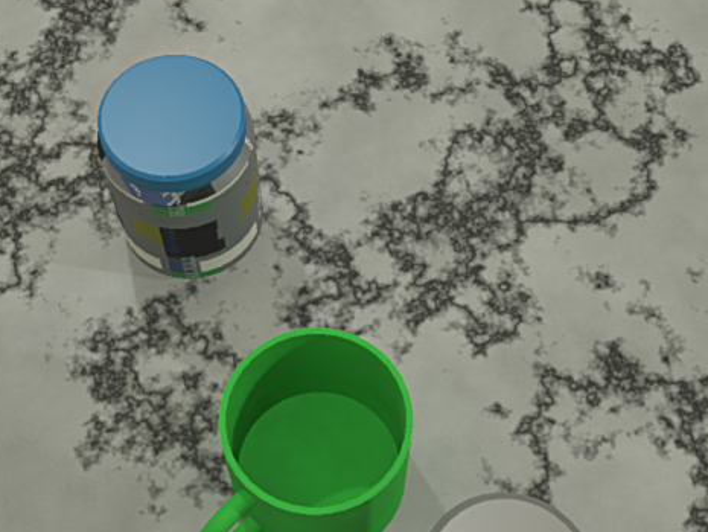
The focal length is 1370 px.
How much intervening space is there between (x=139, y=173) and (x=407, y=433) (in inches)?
6.76

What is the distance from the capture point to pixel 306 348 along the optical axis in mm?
643

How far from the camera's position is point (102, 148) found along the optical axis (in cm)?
65.7

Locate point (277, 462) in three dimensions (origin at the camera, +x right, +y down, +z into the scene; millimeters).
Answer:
(-38, 98, 683)

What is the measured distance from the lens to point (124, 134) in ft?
2.099

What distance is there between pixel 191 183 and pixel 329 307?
122 millimetres

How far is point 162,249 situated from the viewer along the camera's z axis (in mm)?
693

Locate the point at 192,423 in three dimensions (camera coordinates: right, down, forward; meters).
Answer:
(-0.082, 0.079, 0.695)

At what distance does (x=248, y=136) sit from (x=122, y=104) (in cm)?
6.2

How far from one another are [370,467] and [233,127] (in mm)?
182

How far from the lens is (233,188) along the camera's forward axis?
25.94 inches

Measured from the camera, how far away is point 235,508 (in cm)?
60.2

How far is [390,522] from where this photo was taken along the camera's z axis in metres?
0.675

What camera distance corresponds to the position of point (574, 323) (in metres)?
0.720
